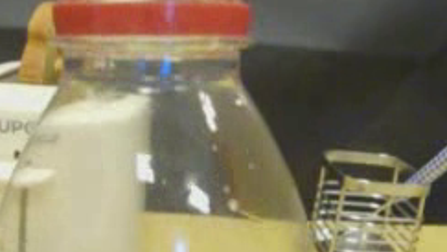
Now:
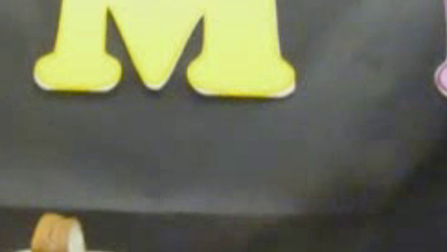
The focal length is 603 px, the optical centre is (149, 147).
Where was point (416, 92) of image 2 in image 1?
out of view
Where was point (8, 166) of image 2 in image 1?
out of view
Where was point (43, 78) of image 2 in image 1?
out of view
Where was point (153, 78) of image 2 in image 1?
out of view
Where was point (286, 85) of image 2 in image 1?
out of view
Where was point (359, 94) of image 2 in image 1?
out of view
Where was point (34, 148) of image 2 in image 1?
out of view
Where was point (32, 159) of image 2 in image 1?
out of view
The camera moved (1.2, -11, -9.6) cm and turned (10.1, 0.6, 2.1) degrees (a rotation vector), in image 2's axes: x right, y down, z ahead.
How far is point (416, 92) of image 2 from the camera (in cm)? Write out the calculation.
Same point in image 1: out of view, so can't triangulate
Depth by eye: about 76.6 cm
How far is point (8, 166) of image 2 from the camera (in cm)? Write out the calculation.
Same point in image 1: out of view, so can't triangulate
Depth by eye: about 75.7 cm
